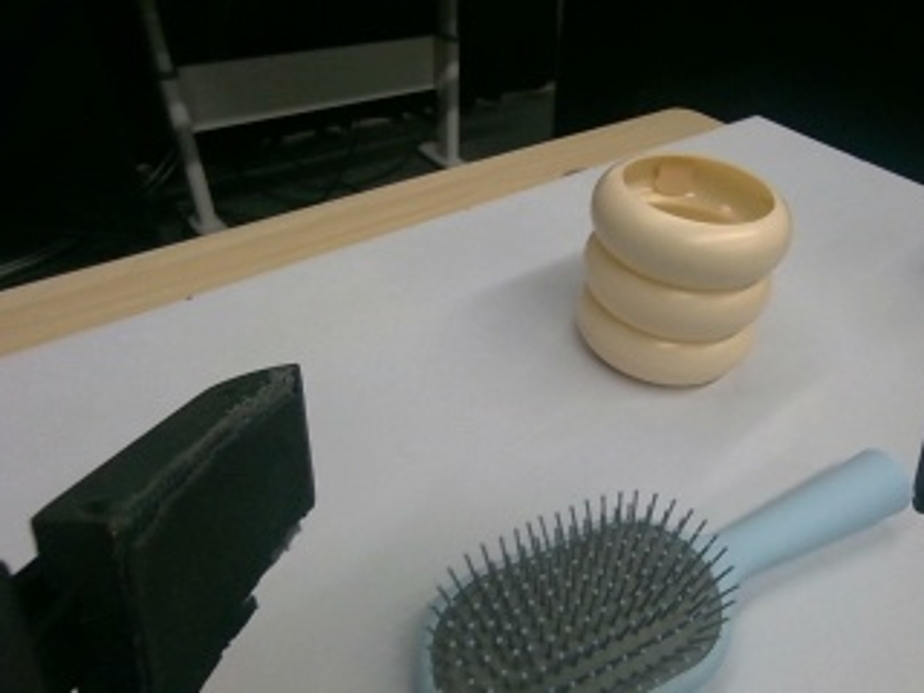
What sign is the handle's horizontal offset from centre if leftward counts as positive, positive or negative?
negative
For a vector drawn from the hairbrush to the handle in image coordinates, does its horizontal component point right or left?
right
